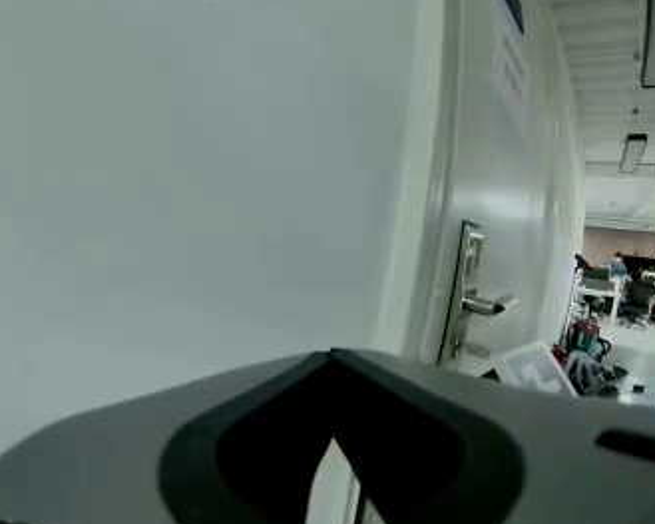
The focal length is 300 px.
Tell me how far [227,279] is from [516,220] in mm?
703

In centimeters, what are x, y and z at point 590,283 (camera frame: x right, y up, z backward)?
(534.9, -67.4, -507.6)

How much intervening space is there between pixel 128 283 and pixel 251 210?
91mm

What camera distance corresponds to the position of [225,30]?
0.153 metres

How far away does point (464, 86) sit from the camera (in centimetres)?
37.8

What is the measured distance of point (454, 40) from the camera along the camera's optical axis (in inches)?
13.17

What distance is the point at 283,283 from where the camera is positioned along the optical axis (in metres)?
0.233

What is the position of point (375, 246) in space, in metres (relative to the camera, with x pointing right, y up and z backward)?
(0.048, 0.015, -0.299)

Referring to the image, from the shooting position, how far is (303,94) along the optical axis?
0.205 m

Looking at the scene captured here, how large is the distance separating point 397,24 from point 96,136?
307mm

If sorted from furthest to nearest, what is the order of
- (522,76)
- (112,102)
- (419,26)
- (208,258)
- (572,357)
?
1. (572,357)
2. (522,76)
3. (419,26)
4. (208,258)
5. (112,102)

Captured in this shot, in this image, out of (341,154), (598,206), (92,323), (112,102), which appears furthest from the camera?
(598,206)

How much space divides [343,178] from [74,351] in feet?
0.753

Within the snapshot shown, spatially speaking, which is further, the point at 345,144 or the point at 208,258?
the point at 345,144

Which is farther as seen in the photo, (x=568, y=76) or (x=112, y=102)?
(x=568, y=76)

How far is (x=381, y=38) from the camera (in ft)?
0.807

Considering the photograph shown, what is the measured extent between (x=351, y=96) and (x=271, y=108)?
0.282 ft

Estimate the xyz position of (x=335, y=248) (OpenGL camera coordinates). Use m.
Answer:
(0.007, 0.012, -0.263)

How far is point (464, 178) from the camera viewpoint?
415mm

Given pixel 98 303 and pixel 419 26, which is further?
pixel 419 26

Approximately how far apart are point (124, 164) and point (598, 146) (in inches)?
174.25

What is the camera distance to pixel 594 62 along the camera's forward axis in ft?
4.634

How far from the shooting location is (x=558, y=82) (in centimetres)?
107.8
